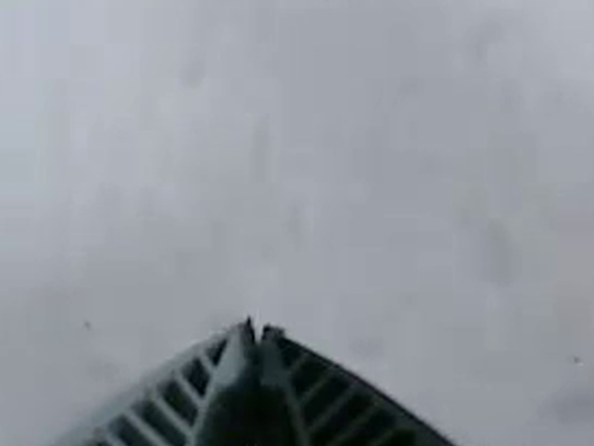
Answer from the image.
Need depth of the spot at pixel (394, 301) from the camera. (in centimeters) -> 15.9 centimeters
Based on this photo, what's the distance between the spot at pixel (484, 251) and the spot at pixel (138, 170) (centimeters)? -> 6.0 centimeters
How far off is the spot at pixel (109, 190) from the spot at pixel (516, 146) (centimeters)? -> 6.9 centimeters
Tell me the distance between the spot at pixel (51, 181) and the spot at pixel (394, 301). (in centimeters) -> 6.1 centimeters
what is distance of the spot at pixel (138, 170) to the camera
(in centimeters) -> 16.7 centimeters
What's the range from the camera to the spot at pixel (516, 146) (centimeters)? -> 16.5 centimeters
